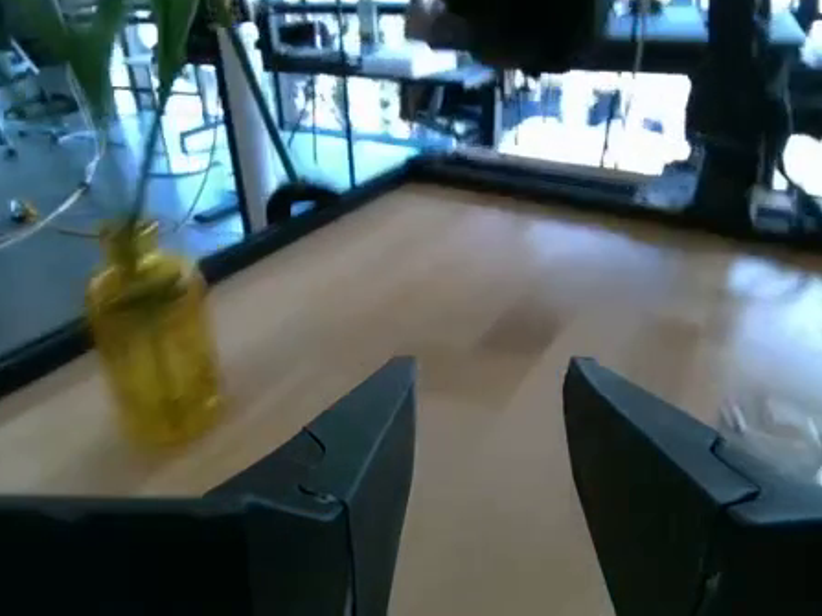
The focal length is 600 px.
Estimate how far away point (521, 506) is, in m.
0.32
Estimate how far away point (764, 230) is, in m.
0.61
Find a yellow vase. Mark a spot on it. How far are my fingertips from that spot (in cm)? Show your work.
Where the fingertips would meet: pixel (482, 396), depth ≈ 11.0 cm
Yellow vase: pixel (148, 293), depth ≈ 33.2 cm
Forward = object depth - fingertip depth = 33.2 - 11.0 = 22.2 cm
Right of the fingertips ≈ -16.6 cm
Down from the fingertips ≈ -1.9 cm
Total distance = √(forward² + right² + down²) = √(22.2² + (-16.6)² + (-1.9)²) = 27.8 cm
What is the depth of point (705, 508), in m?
0.06
